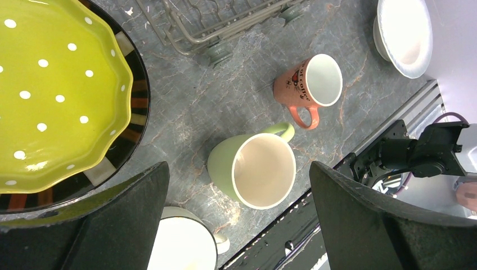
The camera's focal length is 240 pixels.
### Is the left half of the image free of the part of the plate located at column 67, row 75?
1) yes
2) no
2)

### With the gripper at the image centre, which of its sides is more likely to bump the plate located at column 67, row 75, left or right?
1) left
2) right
1)

